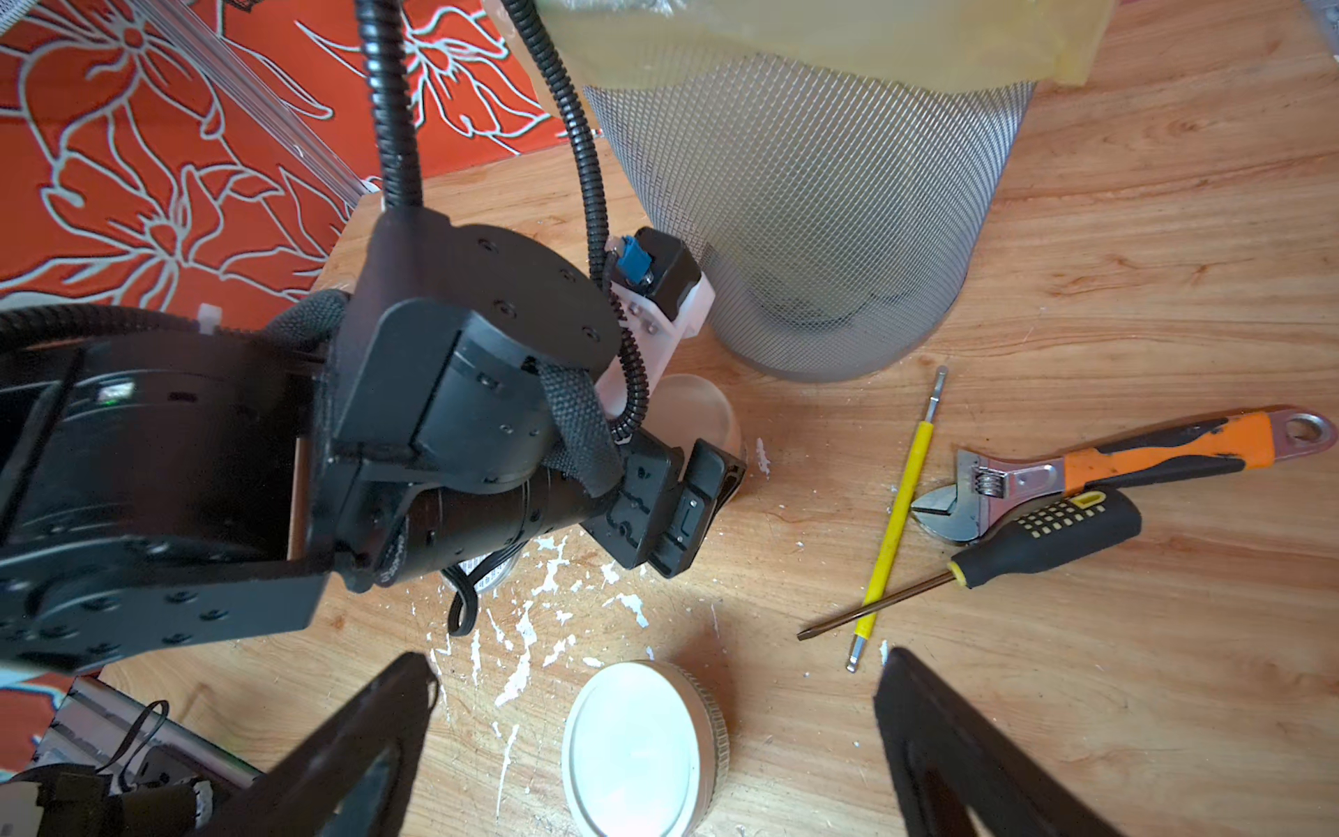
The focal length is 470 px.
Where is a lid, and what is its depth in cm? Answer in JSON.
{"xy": [644, 742], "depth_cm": 24.2}
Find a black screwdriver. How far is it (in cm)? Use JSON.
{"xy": [1090, 521], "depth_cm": 25.6}
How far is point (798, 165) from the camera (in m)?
0.210
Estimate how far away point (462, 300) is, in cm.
11.1
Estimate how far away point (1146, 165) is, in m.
0.351
